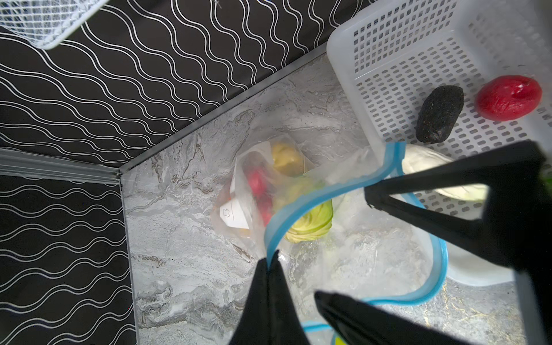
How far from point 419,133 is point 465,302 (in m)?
0.231

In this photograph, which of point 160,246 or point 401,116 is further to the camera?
point 160,246

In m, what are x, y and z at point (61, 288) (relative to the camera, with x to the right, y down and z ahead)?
(-0.431, 0.248, 0.398)

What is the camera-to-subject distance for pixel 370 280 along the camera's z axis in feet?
1.021

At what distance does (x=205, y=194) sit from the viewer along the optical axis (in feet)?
1.442

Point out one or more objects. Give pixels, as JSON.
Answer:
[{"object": "clear zip-top bag", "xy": [259, 185]}, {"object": "white long vegetable", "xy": [427, 167]}]

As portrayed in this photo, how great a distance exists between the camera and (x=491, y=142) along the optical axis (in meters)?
0.291

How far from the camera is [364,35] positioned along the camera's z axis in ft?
1.014

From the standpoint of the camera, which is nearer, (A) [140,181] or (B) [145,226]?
(B) [145,226]

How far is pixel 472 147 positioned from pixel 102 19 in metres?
0.581

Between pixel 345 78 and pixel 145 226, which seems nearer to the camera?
pixel 345 78

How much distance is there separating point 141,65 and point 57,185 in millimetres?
368

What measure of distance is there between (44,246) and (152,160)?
255 mm

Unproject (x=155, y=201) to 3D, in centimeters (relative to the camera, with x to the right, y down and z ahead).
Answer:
(-28.8, 9.3, 48.1)

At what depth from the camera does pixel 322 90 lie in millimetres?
398

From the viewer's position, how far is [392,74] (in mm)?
355

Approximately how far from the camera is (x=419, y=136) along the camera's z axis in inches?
11.78

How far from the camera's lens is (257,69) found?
448mm
